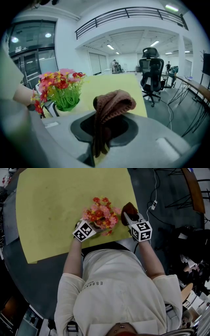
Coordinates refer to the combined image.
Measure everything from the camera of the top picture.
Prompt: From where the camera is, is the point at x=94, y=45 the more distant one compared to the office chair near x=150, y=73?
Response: Yep

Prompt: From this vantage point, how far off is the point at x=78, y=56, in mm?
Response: 2742

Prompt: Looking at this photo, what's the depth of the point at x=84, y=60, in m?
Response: 3.168

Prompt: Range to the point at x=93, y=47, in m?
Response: 3.546

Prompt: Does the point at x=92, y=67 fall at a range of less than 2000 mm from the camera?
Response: Nope

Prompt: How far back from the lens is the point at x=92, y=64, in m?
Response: 4.111

